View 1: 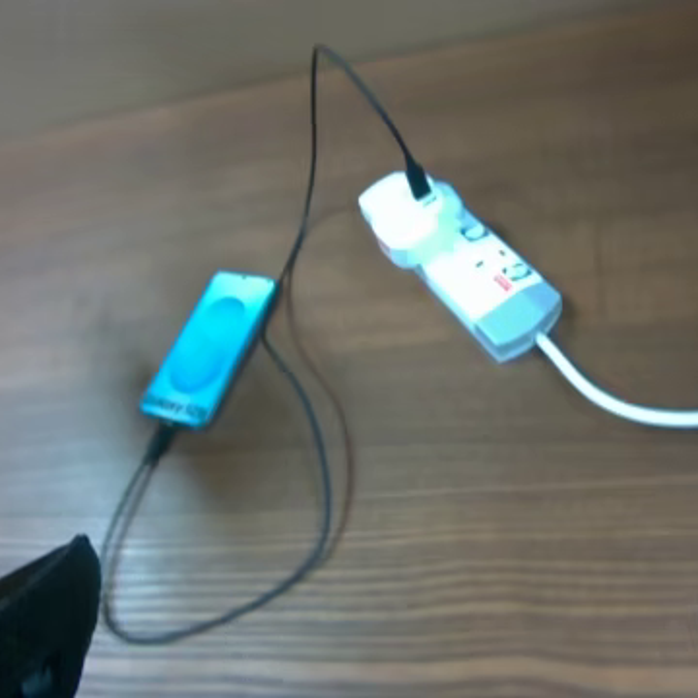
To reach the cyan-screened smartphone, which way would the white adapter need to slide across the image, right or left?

Left.

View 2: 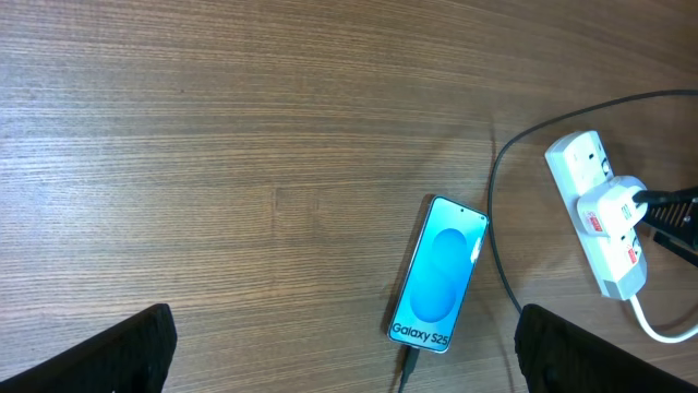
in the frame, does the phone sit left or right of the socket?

Left.

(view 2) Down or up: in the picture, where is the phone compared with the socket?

Down.

